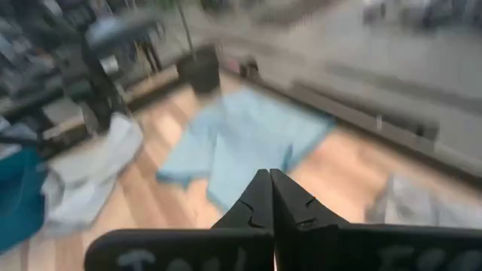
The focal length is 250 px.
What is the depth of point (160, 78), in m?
0.86
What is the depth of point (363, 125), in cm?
44.2
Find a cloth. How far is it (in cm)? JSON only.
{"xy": [77, 187], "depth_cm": 51.2}
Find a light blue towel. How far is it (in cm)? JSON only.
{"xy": [251, 134], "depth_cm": 51.8}
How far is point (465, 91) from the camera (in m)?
1.23
